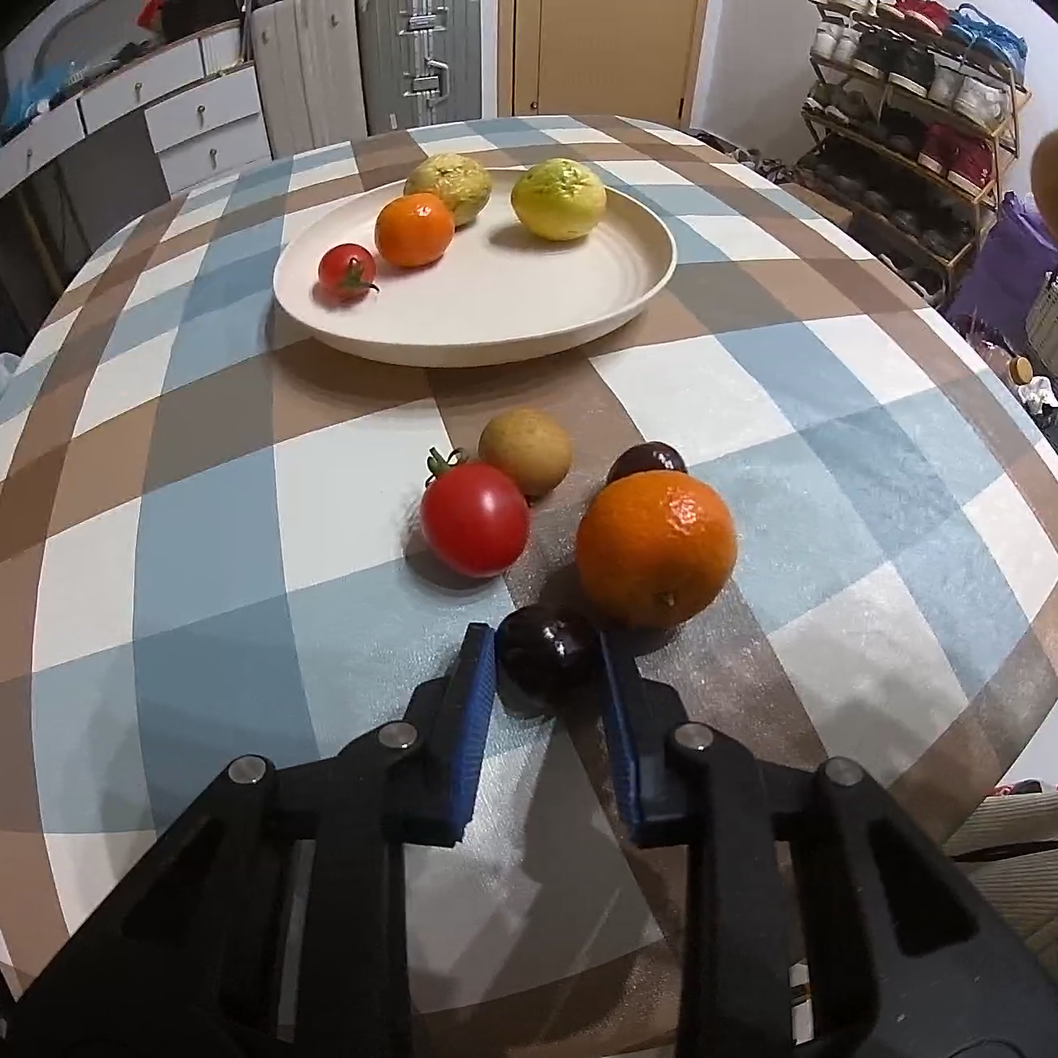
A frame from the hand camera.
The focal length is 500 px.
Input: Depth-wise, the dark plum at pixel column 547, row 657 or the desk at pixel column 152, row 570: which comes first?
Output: the dark plum
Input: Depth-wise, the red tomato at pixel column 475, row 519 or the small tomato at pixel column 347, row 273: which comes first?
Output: the red tomato
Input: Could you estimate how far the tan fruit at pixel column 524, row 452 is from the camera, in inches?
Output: 6 in
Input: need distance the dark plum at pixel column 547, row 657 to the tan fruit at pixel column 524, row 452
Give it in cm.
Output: 6 cm
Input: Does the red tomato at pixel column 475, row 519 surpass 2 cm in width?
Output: yes
